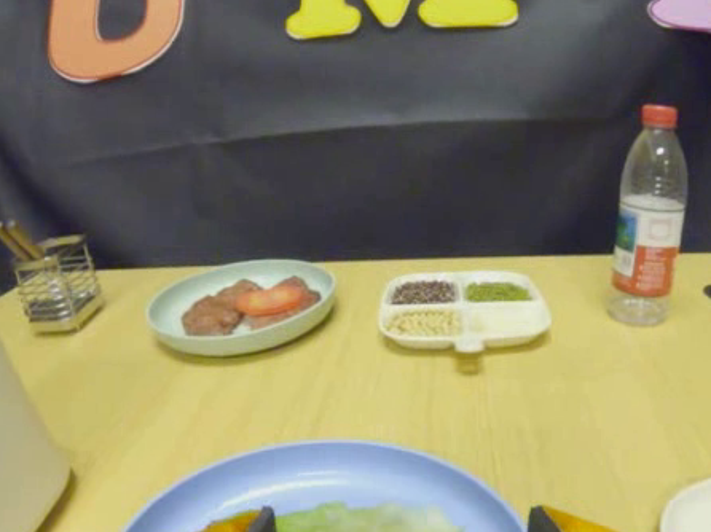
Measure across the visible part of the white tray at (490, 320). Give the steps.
Actual size ≈ 16.6 cm
Edge pixels: (380, 312), (549, 312)
Size in the image = 549 − 380 = 169 px
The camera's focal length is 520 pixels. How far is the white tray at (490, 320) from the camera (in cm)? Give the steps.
Distance = focal length × actual size ÷ size in the image = 520 × 16.6 ÷ 169 = 51.1 cm
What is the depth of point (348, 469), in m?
0.274
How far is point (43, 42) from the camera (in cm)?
60.7
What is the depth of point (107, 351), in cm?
45.0
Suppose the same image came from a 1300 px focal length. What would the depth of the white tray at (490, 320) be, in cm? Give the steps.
Distance = focal length × actual size ÷ size in the image = 1300 × 16.6 ÷ 169 = 127.7 cm
